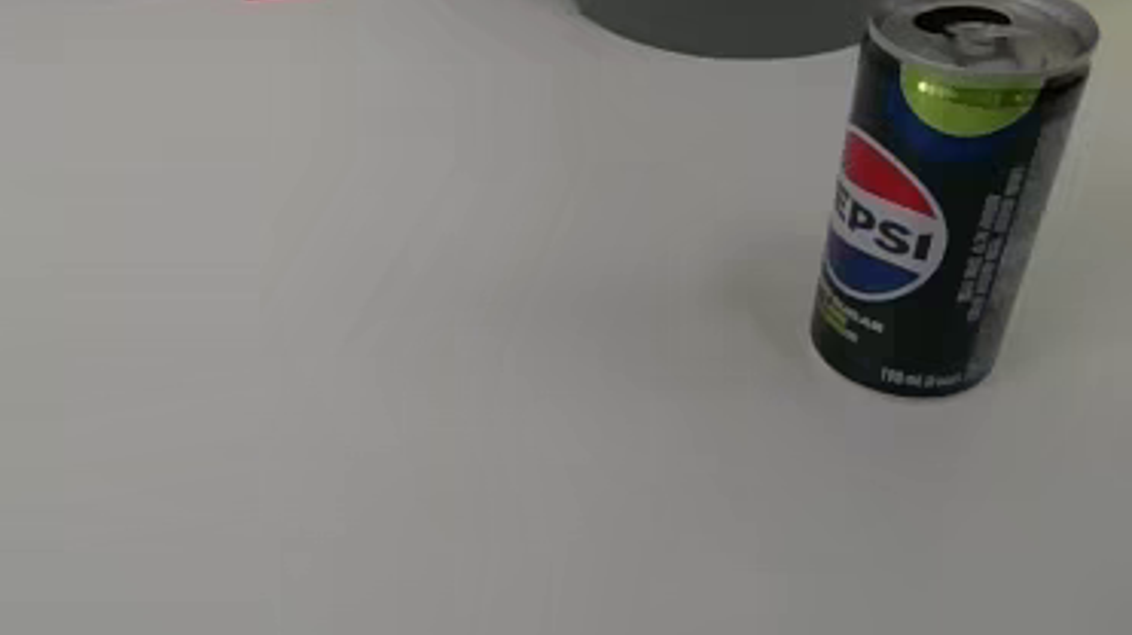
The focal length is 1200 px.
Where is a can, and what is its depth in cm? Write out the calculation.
Position in the image: (956, 129)
Endpoints: (843, 156), (1039, 213)
Size in pixels = sqrt((1039 - 843)^2 + (213 - 156)^2) = 204 px
Physical size: about 5.0 cm
Distance from the camera = focal length * physical size / size in pixels = 1200 * 5.0 / 204 = 29.4 cm
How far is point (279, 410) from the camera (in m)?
0.353
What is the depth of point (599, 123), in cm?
47.1
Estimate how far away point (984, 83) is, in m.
0.274
